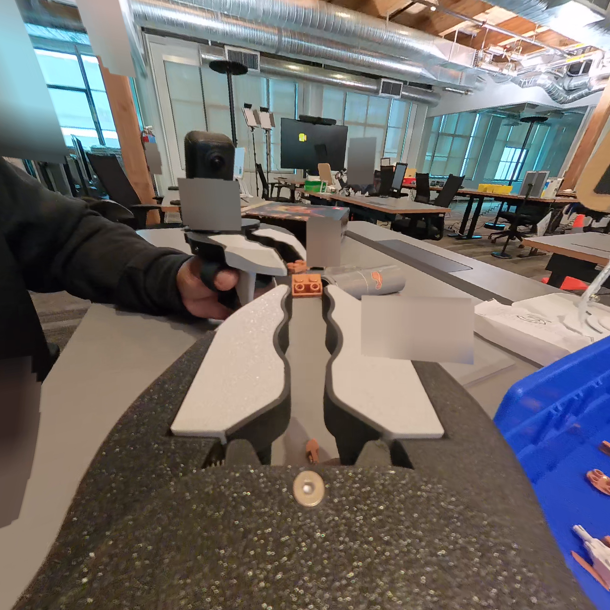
the spot at column 413, row 22 range from camera ... 4.54m.
deeper of the spot at column 359, row 15 and the spot at column 269, row 215 ... The spot at column 359, row 15.
the spot at column 195, row 312 distance to camera ... 0.31m.
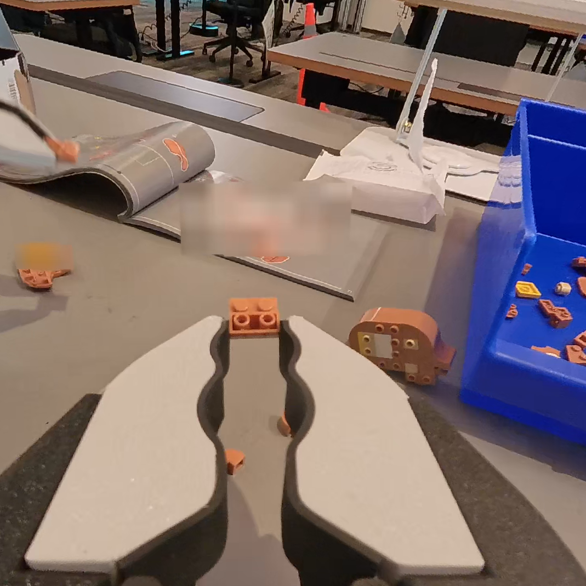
the spot at column 473, row 419 range from camera ... 0.24m.
deeper of the spot at column 324, row 143 and the spot at column 352, row 394 ... The spot at column 324, row 143.
the spot at column 358, row 477 distance to camera ... 0.07m.
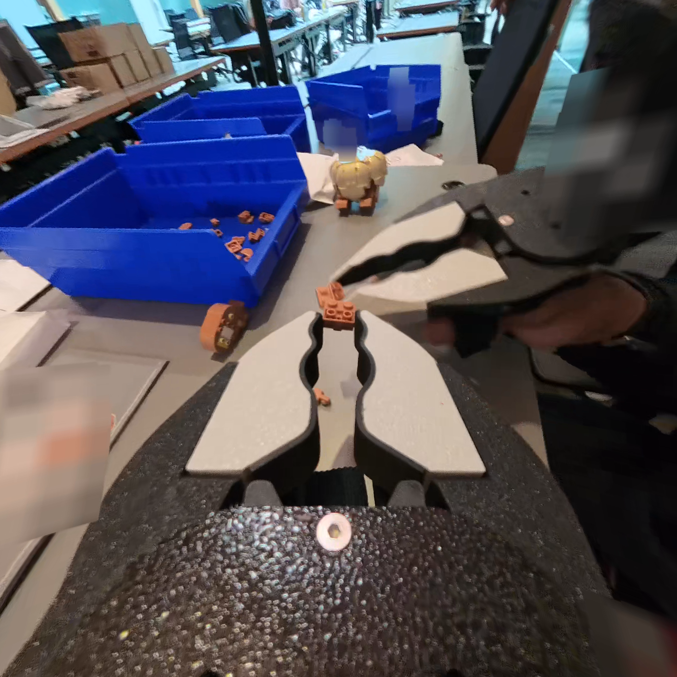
the spot at column 34, row 246 range from camera ... 0.28m.
deeper of the spot at column 9, row 27 and the spot at column 182, row 67 ... The spot at column 182, row 67.
the spot at column 259, row 634 distance to camera ... 0.04m.
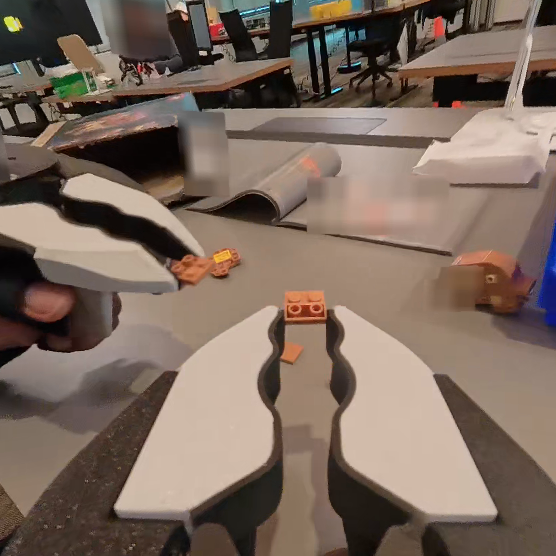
the spot at column 256, row 122 range from camera ... 0.83m.
deeper of the spot at column 179, row 77 and the spot at column 414, row 414 ... The spot at column 179, row 77.
the spot at column 267, row 486 distance to camera ... 0.07m.
